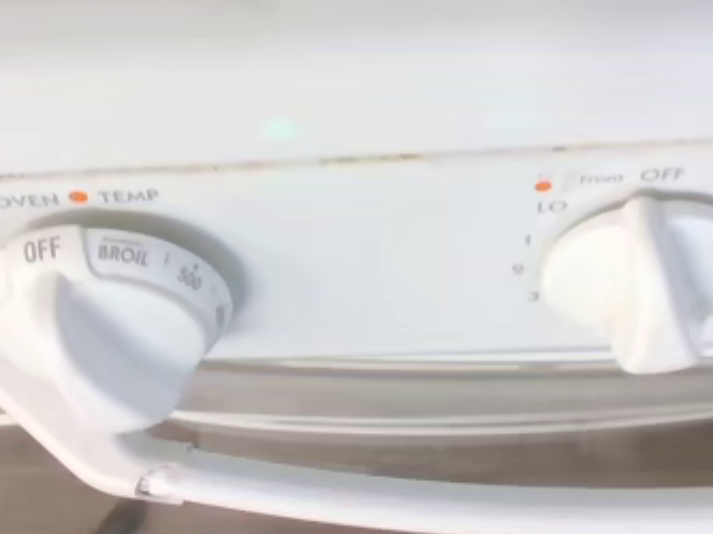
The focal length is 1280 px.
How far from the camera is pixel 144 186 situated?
0.281 m

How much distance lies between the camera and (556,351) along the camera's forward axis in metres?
0.353

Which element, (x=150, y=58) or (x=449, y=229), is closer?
(x=150, y=58)

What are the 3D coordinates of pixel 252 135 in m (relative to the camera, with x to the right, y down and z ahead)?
(-0.022, -0.028, 0.267)

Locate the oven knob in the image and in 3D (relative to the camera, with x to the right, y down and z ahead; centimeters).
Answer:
[105,308], at (-5.7, 0.9, 29.1)

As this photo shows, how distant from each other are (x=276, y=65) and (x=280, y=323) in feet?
0.317

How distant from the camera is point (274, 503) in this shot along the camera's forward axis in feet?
1.285

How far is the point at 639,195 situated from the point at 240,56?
0.100 meters

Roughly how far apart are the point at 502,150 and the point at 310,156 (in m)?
0.042

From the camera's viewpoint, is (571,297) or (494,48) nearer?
(494,48)

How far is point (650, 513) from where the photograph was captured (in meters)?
0.389

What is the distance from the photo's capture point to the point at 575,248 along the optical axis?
301 mm

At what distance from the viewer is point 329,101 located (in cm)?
26.0

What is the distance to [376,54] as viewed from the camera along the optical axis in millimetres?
254

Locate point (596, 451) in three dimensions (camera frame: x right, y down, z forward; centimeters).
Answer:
(21.6, 16.6, 116.6)

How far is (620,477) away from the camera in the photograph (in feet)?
3.817

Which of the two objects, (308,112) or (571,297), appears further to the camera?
(571,297)
